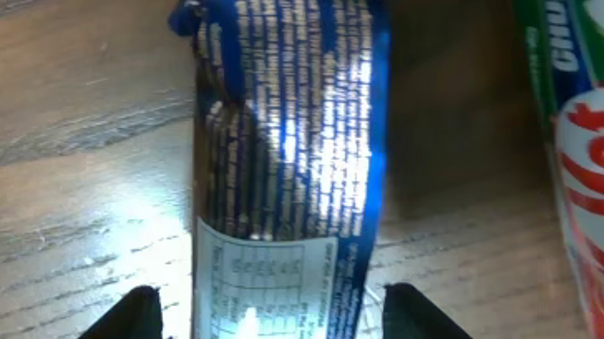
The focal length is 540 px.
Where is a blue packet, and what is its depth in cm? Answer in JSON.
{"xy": [281, 10], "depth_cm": 7.1}
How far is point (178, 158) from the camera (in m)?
0.11
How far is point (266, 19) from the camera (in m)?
0.07
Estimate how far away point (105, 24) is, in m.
0.10
